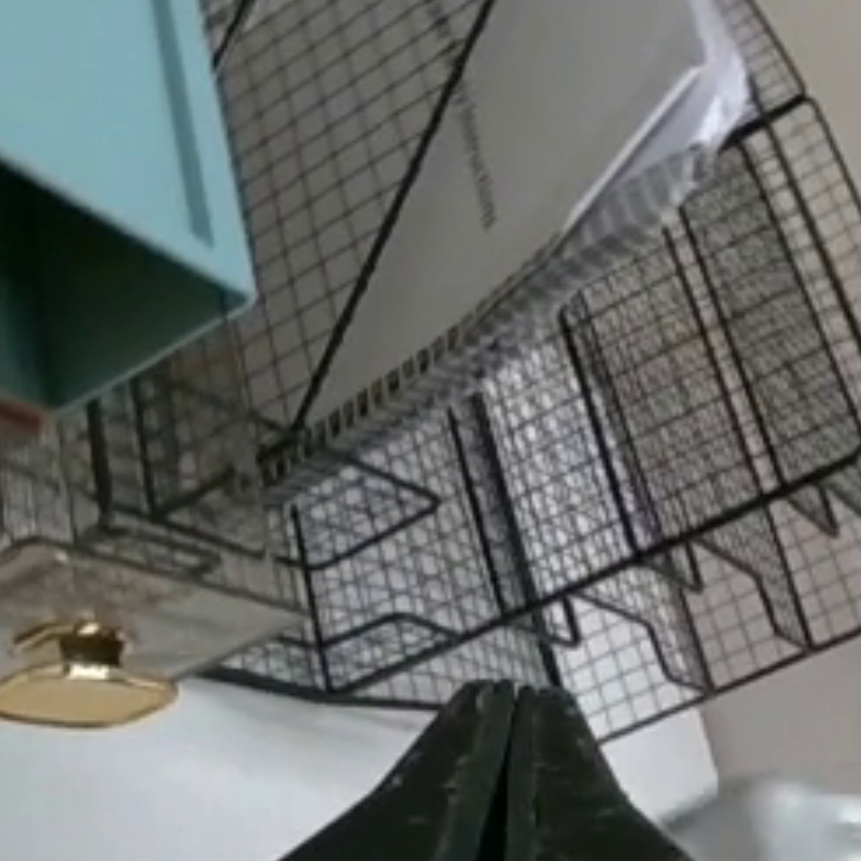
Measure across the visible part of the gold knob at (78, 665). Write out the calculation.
Physical size ≈ 2.2 cm
Opposite edges: (78, 621), (78, 726)
Size in pixels = 726 - 621 = 105 px
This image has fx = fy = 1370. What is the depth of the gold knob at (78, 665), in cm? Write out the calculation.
Distance = focal length × physical size / size in pixels = 1370 × 2.2 / 105 = 28.7 cm
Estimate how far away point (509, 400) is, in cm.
84.6
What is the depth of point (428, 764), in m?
0.115
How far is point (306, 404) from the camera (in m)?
0.472
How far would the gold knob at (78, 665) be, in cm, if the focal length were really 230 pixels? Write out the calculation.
Distance = focal length × physical size / size in pixels = 230 × 2.2 / 105 = 4.8 cm
